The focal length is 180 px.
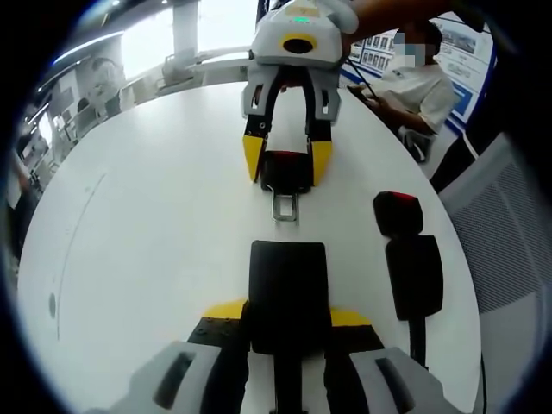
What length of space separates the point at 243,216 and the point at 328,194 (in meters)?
0.09

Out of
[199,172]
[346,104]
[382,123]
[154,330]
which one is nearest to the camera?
[154,330]

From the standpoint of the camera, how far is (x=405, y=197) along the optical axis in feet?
0.52

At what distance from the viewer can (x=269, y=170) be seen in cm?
17.7

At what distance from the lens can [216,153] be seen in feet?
0.72

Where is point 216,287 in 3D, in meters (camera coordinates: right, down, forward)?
(-0.053, 0.052, 0.128)

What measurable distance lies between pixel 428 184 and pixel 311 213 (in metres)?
0.23

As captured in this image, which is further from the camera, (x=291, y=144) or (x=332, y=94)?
(x=291, y=144)

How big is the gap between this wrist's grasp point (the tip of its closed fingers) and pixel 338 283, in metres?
0.05

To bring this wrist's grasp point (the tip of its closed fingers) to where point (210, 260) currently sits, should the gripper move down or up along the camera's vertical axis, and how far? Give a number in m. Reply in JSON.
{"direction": "up", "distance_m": 0.025}

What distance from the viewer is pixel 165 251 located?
140 millimetres

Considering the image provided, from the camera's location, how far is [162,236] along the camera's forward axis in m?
0.15

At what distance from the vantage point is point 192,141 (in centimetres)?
23.9

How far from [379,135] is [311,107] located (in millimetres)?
212

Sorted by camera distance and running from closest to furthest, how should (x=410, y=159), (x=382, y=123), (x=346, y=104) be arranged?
1. (x=410, y=159)
2. (x=382, y=123)
3. (x=346, y=104)

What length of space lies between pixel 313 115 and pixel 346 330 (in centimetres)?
18.2

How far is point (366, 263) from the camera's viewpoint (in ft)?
0.48

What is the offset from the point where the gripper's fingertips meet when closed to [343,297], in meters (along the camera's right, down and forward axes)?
(0.044, 0.002, 0.014)

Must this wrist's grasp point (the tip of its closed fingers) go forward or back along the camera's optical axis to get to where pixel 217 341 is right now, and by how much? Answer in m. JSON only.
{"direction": "back", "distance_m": 0.053}

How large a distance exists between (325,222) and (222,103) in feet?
1.18

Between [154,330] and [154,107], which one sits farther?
[154,107]

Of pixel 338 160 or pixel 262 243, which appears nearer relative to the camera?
pixel 262 243

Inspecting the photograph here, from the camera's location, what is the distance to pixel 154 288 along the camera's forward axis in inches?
4.71

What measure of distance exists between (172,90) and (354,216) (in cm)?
262.5

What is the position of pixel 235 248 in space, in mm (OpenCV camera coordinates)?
(-40, 23, 148)

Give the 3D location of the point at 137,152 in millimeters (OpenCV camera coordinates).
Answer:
(-259, -122, 228)

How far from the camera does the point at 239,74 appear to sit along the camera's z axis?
1.46 m
